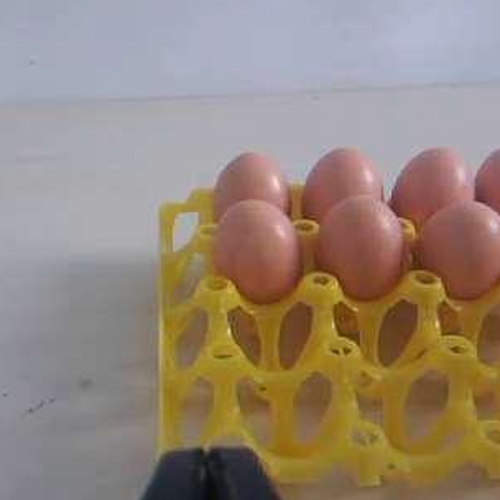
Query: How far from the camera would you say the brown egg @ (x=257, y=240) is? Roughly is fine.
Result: 36 centimeters
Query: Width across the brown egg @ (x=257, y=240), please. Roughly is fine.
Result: 5 centimeters
